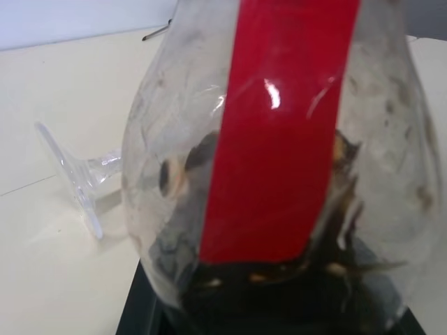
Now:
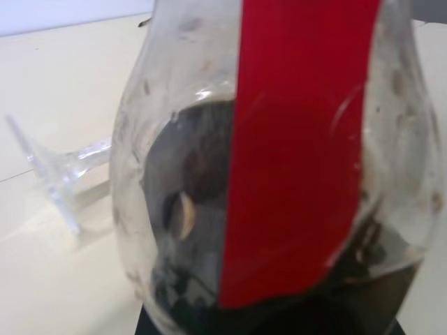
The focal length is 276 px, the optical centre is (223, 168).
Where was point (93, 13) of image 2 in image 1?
[98, 28]
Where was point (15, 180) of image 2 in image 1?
[40, 186]
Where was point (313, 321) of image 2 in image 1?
on the gripper
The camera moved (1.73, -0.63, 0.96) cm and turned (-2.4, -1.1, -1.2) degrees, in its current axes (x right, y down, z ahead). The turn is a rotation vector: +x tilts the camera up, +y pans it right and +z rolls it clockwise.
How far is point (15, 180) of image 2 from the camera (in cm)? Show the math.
In image 1: (40, 186)
Lens distortion: small
Without the rotation = (40, 186) rotated by (2.4, 1.1, 1.2) degrees = (48, 171)
Shift in x = 48 - 15 = 33 px
Pixels from centre = 48 - 223 = -175 px
Depth = (focal length · move right - pixels from centre · move ahead) / shift = (276 · 1.73 - (-175) · 0.96) / 33 = (477.48 - (-168)) / 33 = 645.48 / 33 = 19.6 cm
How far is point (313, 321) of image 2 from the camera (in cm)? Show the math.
In image 1: it moves with the camera, so can't triangulate
Depth by eye ≈ 5.8 cm
